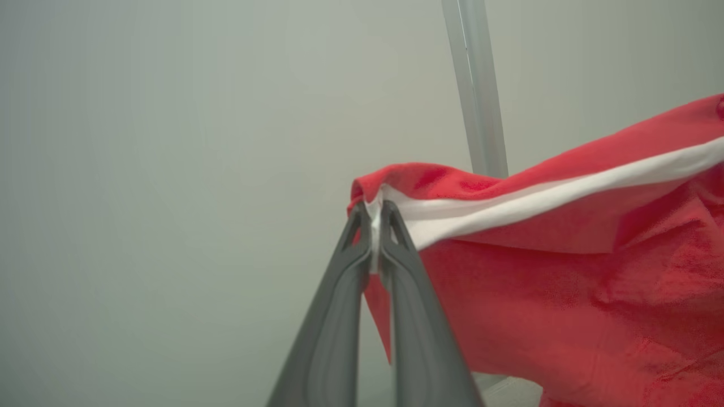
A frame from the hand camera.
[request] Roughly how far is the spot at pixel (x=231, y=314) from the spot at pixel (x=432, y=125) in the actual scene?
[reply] I'd say 48.6 centimeters.
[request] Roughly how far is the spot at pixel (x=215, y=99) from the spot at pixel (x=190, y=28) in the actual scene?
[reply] I'd say 9.9 centimeters.
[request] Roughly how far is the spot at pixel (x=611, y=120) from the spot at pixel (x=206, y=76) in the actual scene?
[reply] I'd say 76.0 centimeters.
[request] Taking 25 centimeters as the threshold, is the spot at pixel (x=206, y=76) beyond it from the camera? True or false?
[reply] true
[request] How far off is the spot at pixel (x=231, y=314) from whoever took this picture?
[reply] The camera is 48.1 centimeters from the spot at pixel (x=231, y=314).
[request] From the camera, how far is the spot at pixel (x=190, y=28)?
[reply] Approximately 37.3 centimeters.
